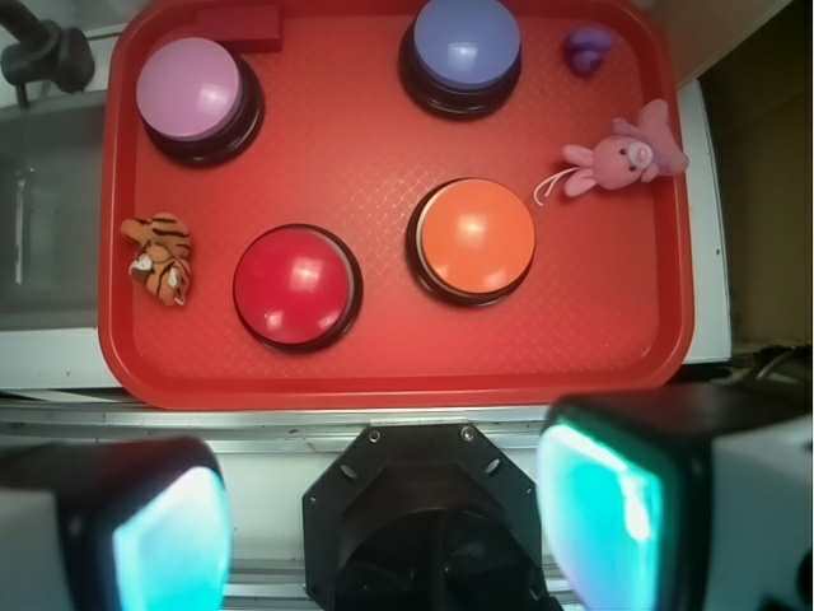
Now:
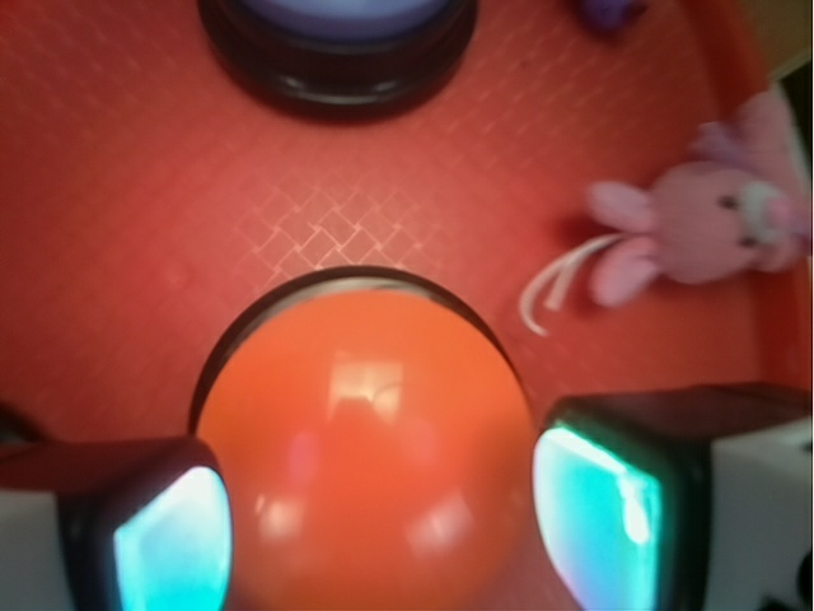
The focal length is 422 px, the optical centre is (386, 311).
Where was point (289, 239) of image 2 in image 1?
[439, 169]
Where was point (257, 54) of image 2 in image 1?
[428, 92]
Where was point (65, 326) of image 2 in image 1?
[351, 201]
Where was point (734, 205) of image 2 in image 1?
[625, 152]
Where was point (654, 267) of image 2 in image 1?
[594, 181]
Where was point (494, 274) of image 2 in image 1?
[524, 185]
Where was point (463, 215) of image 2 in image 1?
[511, 160]
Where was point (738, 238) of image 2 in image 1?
[628, 167]
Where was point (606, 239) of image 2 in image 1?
[571, 169]
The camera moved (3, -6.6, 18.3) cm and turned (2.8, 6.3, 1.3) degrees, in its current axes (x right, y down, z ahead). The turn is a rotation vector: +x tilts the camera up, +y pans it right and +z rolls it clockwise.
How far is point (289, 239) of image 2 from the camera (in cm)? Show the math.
Match in image 1: (439, 169)
Lens distortion: small
Without the rotation = (439, 169) rotated by (-2.8, -6.3, -1.3) degrees = (389, 192)
Disparity in x = 389 - 289 = 100 px
Pixels from centre = 389 - 386 = 3 px
Depth = (focal length * move right - pixels from centre * move ahead) / disparity = (422 * 3 - 3 * 18.3) / 100 = (1266 - 54.9) / 100 = 1211.1 / 100 = 12.1 cm
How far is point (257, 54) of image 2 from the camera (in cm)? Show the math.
Match in image 1: (428, 92)
Lens distortion: too large to triangulate
Depth by eye ~ 11.6 cm
